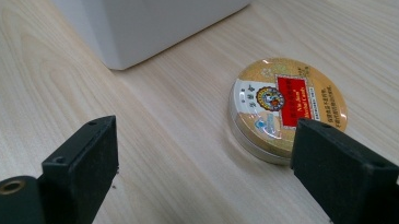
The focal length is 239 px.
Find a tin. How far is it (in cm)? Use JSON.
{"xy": [285, 108], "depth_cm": 14.4}
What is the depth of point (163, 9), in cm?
15.5
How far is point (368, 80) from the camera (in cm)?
19.2
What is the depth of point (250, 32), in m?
0.21
